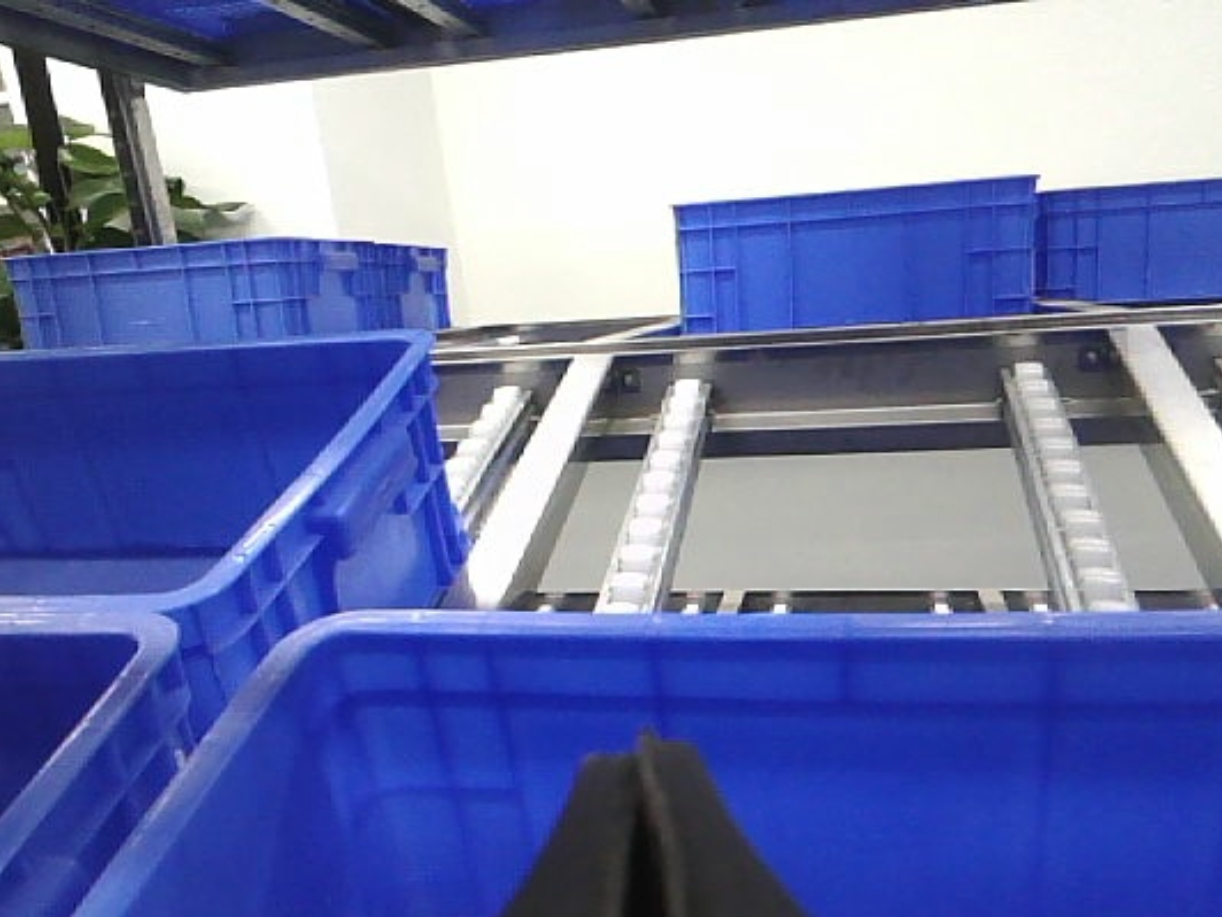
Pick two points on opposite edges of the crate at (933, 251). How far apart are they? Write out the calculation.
True size ≈ 37.1 cm
Edge pixels: (681, 268), (1032, 244)
Size in the image = sqrt((1032 - 681)^2 + (268 - 244)^2) = 352 px
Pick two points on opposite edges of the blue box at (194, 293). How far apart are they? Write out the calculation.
True size ≈ 58.8 cm
Edge pixels: (19, 304), (443, 278)
Size in the image = sqrt((443 - 19)^2 + (304 - 278)^2) = 425 px
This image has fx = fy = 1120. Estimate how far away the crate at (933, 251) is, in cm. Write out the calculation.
Distance from the camera = focal length * true size / size in the image = 1120 * 37.1 / 352 = 118.0 cm
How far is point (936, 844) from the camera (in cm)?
42.6
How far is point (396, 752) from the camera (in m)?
0.45
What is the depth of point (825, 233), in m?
1.22
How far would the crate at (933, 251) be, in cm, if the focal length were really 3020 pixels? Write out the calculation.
Distance from the camera = focal length * true size / size in the image = 3020 * 37.1 / 352 = 318.3 cm
